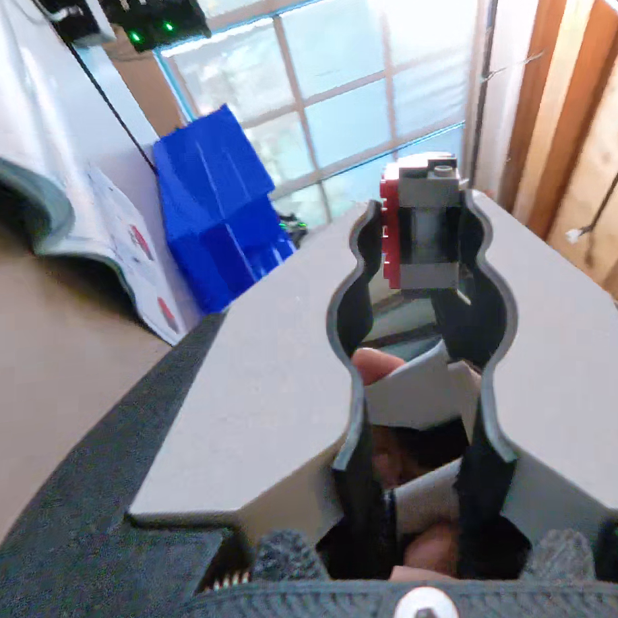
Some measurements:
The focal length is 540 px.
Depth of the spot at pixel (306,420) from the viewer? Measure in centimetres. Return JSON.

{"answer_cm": 7.8}

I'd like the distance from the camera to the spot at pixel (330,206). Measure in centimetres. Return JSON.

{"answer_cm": 480.3}

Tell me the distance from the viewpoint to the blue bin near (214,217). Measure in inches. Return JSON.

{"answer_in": 19.7}

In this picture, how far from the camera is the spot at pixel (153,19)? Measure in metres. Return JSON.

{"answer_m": 1.436}

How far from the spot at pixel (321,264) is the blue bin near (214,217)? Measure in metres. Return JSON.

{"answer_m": 0.408}

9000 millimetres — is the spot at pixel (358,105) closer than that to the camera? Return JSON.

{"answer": true}

